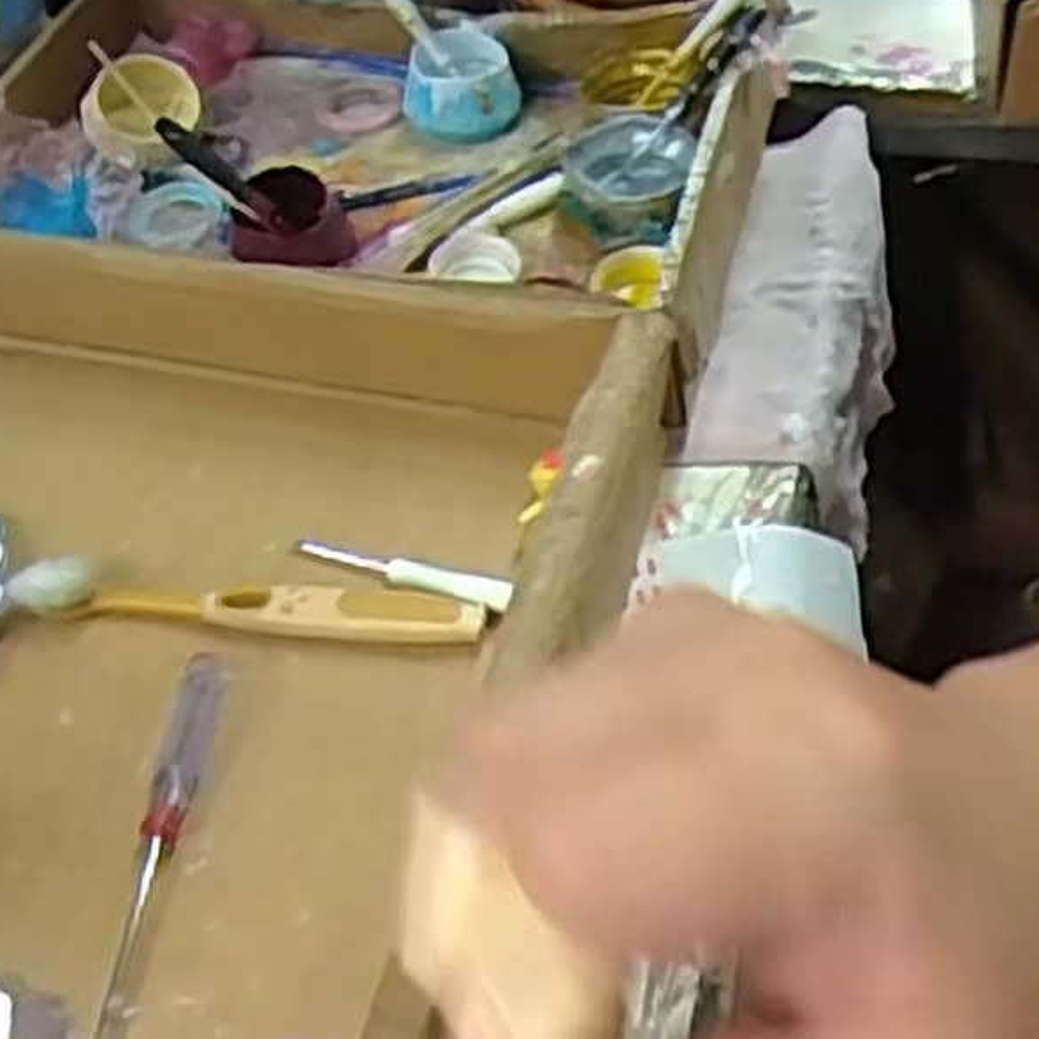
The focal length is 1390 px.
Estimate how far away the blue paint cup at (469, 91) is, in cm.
56.9
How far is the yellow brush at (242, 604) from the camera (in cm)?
40.1
